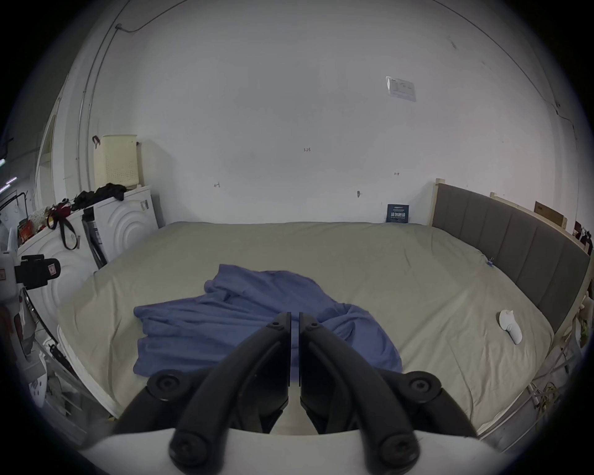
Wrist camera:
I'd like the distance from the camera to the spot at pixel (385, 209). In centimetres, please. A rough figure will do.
about 113 cm

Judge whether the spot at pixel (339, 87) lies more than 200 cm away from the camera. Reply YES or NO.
NO

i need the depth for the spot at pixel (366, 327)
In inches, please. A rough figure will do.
about 12 in

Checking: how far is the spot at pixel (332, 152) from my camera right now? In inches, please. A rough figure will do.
about 40 in

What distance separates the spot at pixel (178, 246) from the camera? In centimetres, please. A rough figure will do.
about 79 cm

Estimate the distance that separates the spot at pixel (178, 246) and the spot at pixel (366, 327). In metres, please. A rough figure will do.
about 0.92 m

